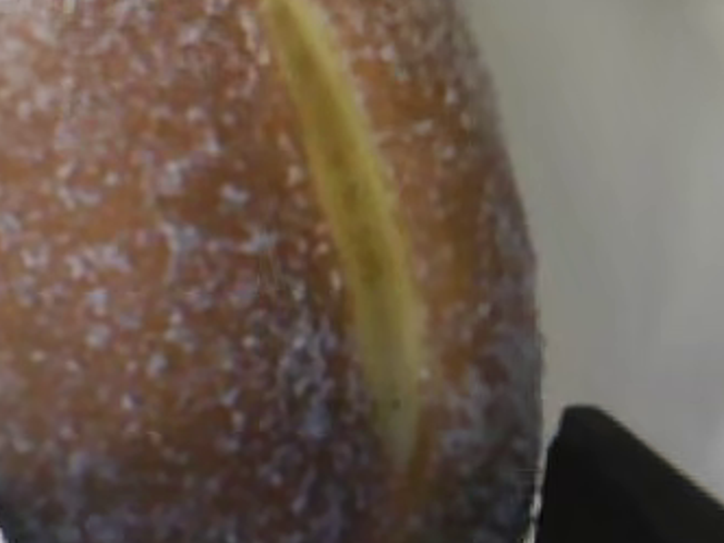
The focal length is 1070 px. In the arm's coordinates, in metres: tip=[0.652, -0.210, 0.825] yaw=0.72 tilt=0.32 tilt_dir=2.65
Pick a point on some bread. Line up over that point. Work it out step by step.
Bread: pixel (223, 238)
Where the gripper would land: (256, 441)
Gap right in the picture ~ 0.000 m
Gap up in the picture ~ 0.027 m
Picture right, in the arm's axes = (cos(yaw), sin(yaw)) = (cos(0.72), sin(0.72)) = (0.752, 0.659)
Picture up, in the arm's axes = (-sin(yaw), cos(yaw)) = (-0.659, 0.752)
Move = gap right * picture right + gap up * picture up = 0.000 * (0.752, 0.659) + 0.027 * (-0.659, 0.752) = (-0.018, 0.020) m
Target = tip + move = (0.652, -0.210) + (-0.018, 0.020) = (0.634, -0.190) m
Distance to move = sqrt((-0.018)**2 + 0.020**2) = 0.027 m
Already lined up (within 0.02 m)? 0.027 >= 0.02, so no
